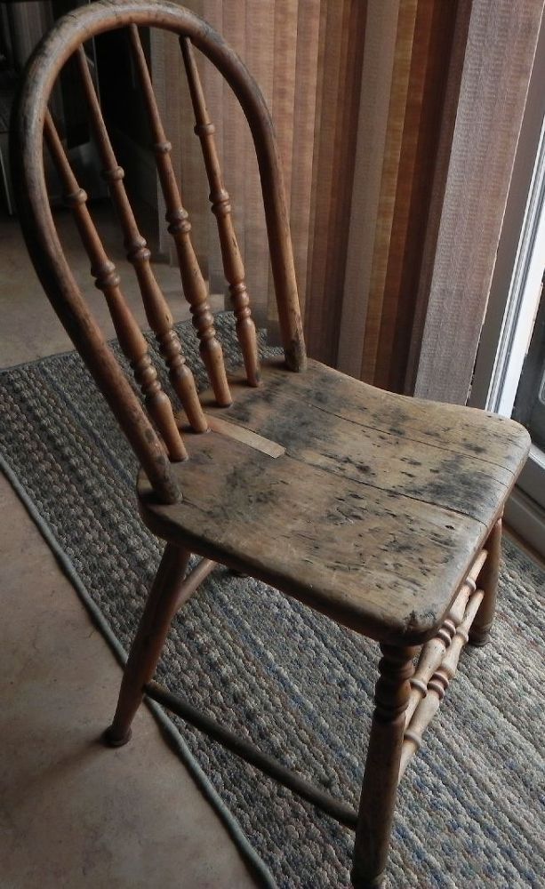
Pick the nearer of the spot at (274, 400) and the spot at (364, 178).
The spot at (274, 400)

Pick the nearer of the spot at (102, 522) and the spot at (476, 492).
The spot at (476, 492)

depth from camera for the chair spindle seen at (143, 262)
1.53 meters

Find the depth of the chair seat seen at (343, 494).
1.60 meters

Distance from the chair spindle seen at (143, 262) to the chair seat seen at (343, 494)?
0.38 meters

